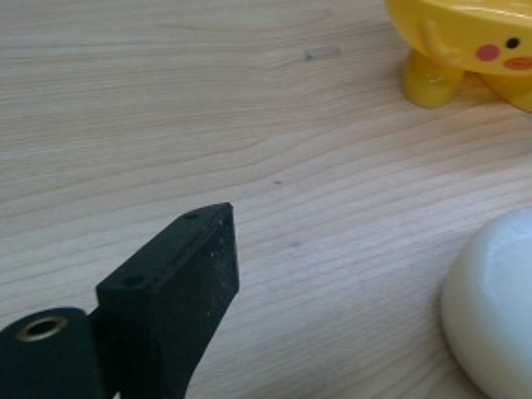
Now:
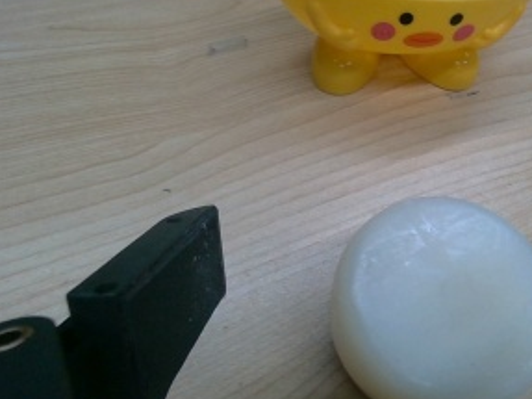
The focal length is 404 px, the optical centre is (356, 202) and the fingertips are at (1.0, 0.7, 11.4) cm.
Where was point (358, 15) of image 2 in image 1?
[467, 36]
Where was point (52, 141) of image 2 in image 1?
[170, 129]
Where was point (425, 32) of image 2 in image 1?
[525, 57]
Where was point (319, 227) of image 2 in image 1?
[418, 228]
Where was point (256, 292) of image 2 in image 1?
[364, 284]
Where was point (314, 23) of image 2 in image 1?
[423, 40]
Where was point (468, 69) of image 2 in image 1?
out of view
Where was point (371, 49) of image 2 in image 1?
[470, 68]
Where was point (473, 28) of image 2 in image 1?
out of view
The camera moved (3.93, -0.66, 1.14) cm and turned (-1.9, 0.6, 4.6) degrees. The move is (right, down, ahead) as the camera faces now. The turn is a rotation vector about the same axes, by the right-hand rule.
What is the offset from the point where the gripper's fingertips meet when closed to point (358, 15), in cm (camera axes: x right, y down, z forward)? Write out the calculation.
Match in image 1: (467, 36)
Lens distortion: small
Without the rotation = (467, 36) rotated by (1.9, -0.6, -4.6) degrees = (450, 12)
Disparity in x = 450 − 358 = 92 px
Pixels from centre = 450 − 356 = 94 px
Depth = (focal length × move right − pixels from centre × move ahead) ÷ disparity = (404 × 3.93 − 94 × 1.14) ÷ 92 = (1587.72 − 107.16) ÷ 92 = 1480.56 ÷ 92 = 16.1 cm
Right of the camera = (x − centre x) × depth ÷ focal length = (358 − 356) × 16.1 ÷ 404 = 0.1 cm
Down from the camera = (y − centre y) × depth ÷ focal length = (15 − 202) × 16.1 ÷ 404 = -7.5 cm
Offset = (right, down, depth) − fingertips = (0.1, -7.5, 16.1) − (1.0, 0.7, 11.4) = (-0.9, -8.2, 4.7) cm
Is that point where the fingertips would close? no
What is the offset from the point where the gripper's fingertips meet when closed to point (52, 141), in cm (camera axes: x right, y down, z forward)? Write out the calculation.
Match in image 1: (170, 129)
Lens distortion: small
Without the rotation = (170, 129) rotated by (1.9, -0.6, -4.6) degrees = (158, 130)
Disparity in x = 158 − 52 = 106 px
Pixels from centre = 158 − 356 = -198 px
Depth = (focal length × move right − pixels from centre × move ahead) ÷ disparity = (404 × 3.93 − (-198) × 1.14) ÷ 106 = (1587.72 − (-225.72)) ÷ 106 = 1813.44 ÷ 106 = 17.1 cm
Right of the camera ≈ -13.0 cm
Down from the camera ≈ -2.6 cm
Offset = (right, down, depth) − fingertips = (-13.0, -2.6, 17.1) − (1.0, 0.7, 11.4) = (-14.0, -3.3, 5.7) cm
Is that point where the fingertips would close? no
